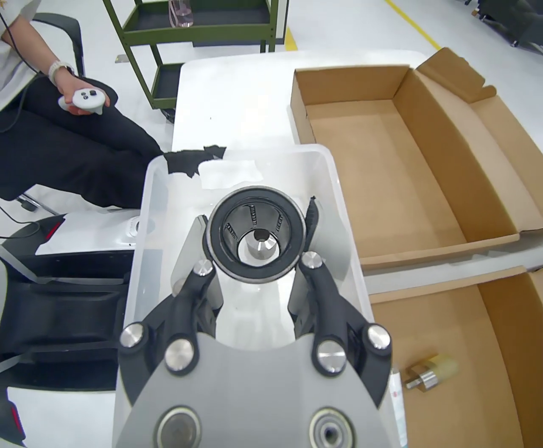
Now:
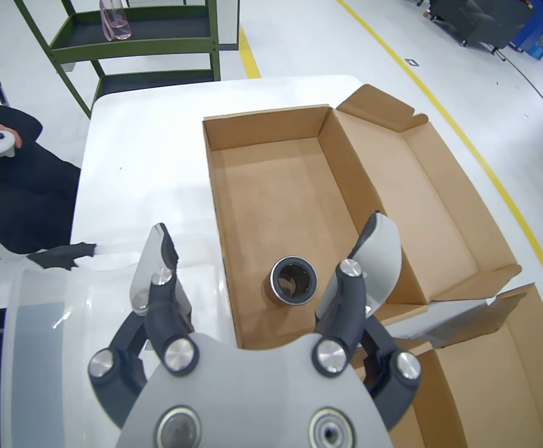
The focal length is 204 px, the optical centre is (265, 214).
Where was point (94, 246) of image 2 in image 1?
[224, 149]
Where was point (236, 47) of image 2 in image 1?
[282, 41]
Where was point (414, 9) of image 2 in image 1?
[462, 7]
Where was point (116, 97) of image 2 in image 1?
[199, 63]
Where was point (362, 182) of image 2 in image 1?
[447, 131]
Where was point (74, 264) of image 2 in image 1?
[196, 171]
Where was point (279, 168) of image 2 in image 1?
[357, 123]
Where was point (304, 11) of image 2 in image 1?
[349, 8]
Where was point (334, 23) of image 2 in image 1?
[379, 20]
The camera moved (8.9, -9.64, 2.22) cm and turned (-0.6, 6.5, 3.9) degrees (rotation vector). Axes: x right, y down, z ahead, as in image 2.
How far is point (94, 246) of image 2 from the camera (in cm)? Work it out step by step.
Match in image 1: (224, 149)
Lens distortion: too large to triangulate
Estimated depth ~ 18.3 cm
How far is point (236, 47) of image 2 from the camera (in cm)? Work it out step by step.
Match in image 1: (282, 41)
Lens distortion: too large to triangulate
Estimated depth ~ 150.3 cm
